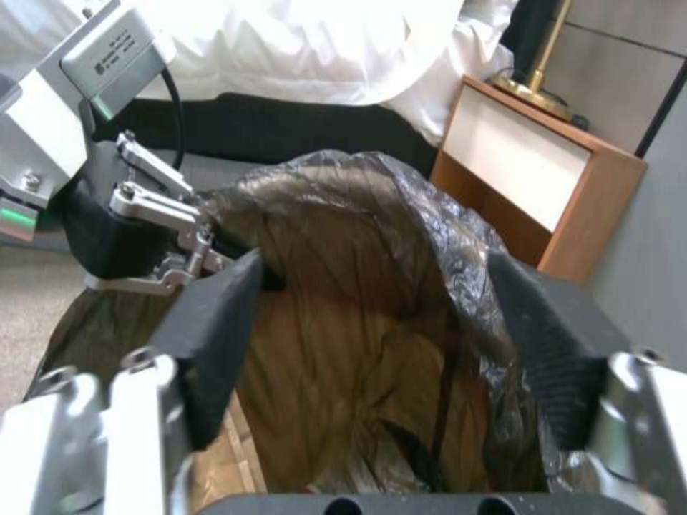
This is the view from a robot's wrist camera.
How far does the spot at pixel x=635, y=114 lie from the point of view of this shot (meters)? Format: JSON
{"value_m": 0.903}

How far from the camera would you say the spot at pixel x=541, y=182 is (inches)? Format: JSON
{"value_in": 31.7}

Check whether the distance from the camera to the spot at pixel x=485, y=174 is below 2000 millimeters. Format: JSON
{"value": true}

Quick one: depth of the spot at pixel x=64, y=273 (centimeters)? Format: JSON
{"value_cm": 62.0}

